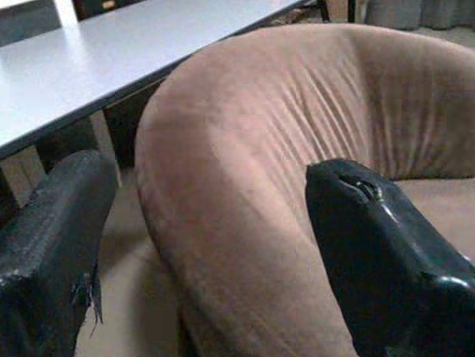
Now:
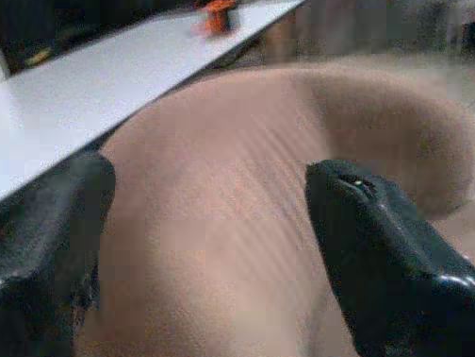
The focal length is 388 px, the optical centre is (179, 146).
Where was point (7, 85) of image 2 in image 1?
[76, 27]
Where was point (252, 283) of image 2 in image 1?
[279, 191]
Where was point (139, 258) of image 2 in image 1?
[193, 147]
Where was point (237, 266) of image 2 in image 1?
[269, 175]
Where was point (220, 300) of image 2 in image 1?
[251, 185]
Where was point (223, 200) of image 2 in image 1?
[263, 125]
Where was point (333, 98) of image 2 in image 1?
[377, 56]
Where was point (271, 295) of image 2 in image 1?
[295, 207]
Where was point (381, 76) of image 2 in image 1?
[428, 39]
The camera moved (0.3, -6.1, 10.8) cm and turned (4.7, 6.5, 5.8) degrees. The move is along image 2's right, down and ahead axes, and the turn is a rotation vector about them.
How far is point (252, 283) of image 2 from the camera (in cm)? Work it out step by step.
Same point in image 1: (279, 191)
Lens distortion: small
Corrected for the turn = (279, 191) rotated by (-4.7, -6.5, -5.8) degrees = (240, 214)
Shift in y = 214 - 283 = -69 px
Pixels from centre = 214 - 146 = 68 px
Depth = (focal length * move down - pixels from centre * move ahead) / shift = (388 * (-6.1) - 68 * 10.8) / (-69) = (-2366.8 - 734.4) / (-69) = -3101.2 / (-69) = 44.9 cm
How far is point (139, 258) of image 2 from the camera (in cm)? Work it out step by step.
Same point in image 1: (193, 147)
Lens distortion: small
Corrected for the turn = (193, 147) rotated by (-4.7, -6.5, -5.8) degrees = (151, 180)
Shift in y = 180 - 258 = -78 px
Pixels from centre = 180 - 146 = 34 px
Depth = (focal length * move down - pixels from centre * move ahead) / shift = (388 * (-6.1) - 34 * 10.8) / (-78) = (-2366.8 - 367.2) / (-78) = -2734 / (-78) = 35.1 cm
